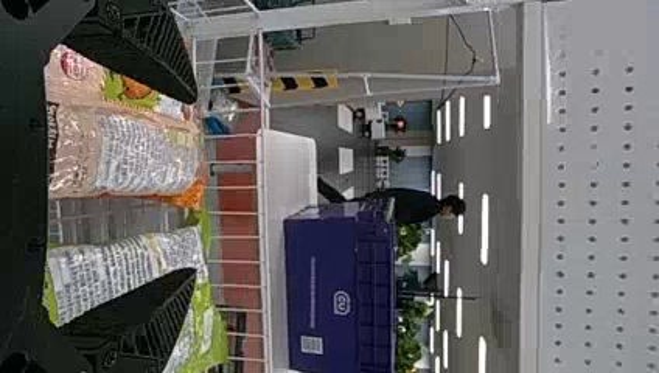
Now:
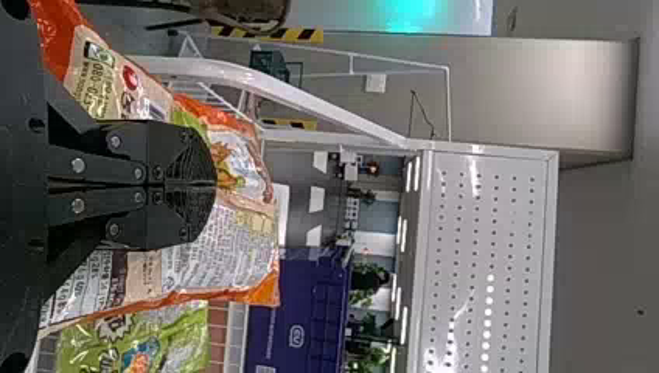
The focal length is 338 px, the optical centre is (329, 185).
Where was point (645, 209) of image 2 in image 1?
out of view
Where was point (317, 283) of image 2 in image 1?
[359, 241]
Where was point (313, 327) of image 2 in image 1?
[359, 291]
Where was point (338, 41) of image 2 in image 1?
out of view
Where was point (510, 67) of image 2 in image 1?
out of view
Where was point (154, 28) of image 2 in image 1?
out of view
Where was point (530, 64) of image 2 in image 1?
out of view
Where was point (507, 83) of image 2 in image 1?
out of view
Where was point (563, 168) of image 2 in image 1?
hidden
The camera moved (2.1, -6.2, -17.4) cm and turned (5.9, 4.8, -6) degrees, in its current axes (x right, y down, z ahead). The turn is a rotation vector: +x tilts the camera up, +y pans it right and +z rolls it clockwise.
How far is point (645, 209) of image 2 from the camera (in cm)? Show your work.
Same point in image 1: out of view, so can't triangulate
Estimated depth ≈ 184.4 cm
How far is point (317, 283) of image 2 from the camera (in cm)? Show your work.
Same point in image 1: (359, 241)
Lens distortion: small
Corrected for the turn = (359, 241) rotated by (-5.9, -4.8, 6) degrees = (323, 279)
Disparity in x = 323 − 317 = 6 px, too small to triangulate
Estimated depth ≈ 112.2 cm
